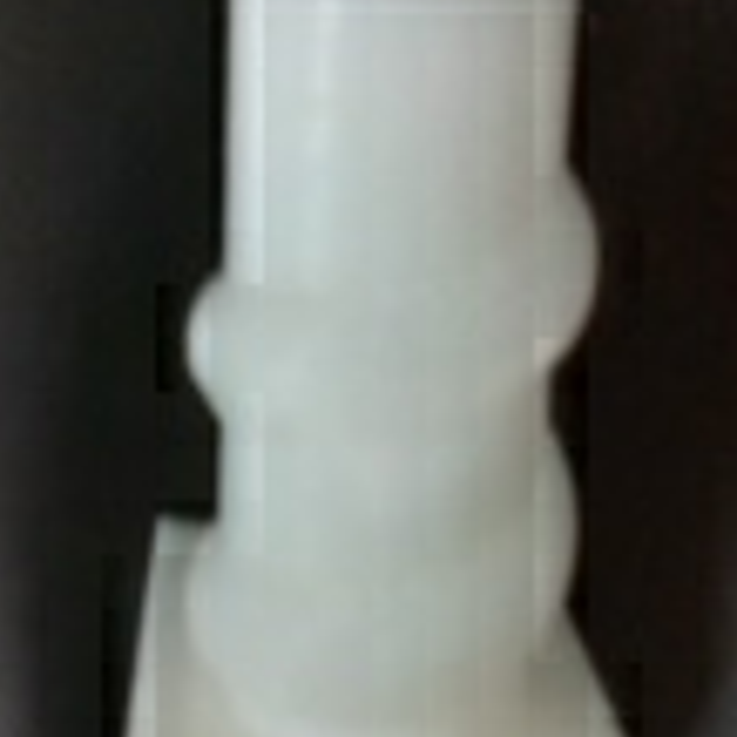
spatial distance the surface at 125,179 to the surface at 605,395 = 38 millimetres
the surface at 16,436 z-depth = 80 millimetres
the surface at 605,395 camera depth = 84 millimetres
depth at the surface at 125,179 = 78 millimetres
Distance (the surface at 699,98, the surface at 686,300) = 9 millimetres
